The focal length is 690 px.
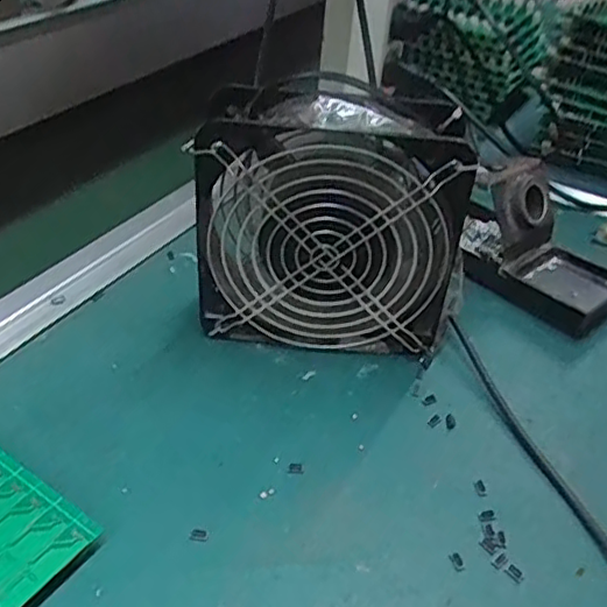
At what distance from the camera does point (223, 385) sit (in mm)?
419

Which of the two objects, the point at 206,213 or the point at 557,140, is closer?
the point at 206,213

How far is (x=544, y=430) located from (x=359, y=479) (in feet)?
0.390

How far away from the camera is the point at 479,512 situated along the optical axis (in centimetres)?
36.1

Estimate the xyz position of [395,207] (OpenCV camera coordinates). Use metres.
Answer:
(0.050, -0.052, 0.380)

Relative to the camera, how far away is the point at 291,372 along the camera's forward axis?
43.0 cm

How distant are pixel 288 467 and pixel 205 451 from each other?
0.047m

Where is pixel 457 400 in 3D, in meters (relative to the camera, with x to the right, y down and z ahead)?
(0.093, 0.058, 0.418)

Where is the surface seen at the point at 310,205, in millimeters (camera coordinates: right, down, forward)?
(4, -54, 385)

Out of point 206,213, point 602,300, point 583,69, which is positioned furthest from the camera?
point 583,69

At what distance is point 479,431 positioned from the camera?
404 mm

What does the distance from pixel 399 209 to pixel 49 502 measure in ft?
0.764

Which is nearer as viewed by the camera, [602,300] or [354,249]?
[354,249]

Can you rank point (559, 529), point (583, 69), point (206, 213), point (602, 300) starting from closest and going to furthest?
point (559, 529), point (206, 213), point (602, 300), point (583, 69)

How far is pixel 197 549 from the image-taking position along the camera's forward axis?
0.331m

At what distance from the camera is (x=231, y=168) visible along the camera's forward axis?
373 millimetres

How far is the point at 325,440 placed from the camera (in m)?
0.389

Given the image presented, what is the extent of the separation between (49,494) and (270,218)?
183 mm

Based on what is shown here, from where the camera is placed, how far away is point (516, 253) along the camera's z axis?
20.24 inches

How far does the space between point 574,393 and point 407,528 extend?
15.4 centimetres

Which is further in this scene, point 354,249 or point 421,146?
point 354,249

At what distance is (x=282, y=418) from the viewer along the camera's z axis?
0.402 metres

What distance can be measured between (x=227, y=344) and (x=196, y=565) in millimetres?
154
